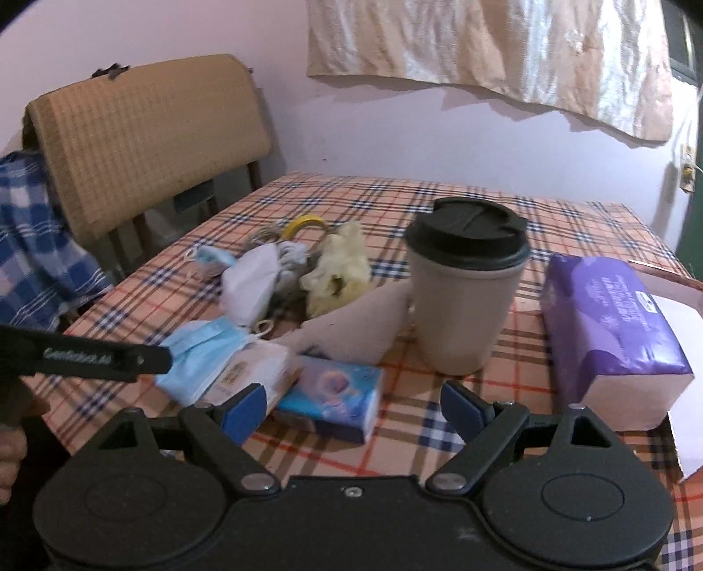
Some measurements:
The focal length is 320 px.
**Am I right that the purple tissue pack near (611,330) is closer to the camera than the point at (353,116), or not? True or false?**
true

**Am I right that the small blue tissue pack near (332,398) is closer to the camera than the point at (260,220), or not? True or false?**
true

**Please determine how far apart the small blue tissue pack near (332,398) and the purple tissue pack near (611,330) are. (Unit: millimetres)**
199 mm

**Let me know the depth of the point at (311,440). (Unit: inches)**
8.4 in

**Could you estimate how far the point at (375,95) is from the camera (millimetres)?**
969 mm

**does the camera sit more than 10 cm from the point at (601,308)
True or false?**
true

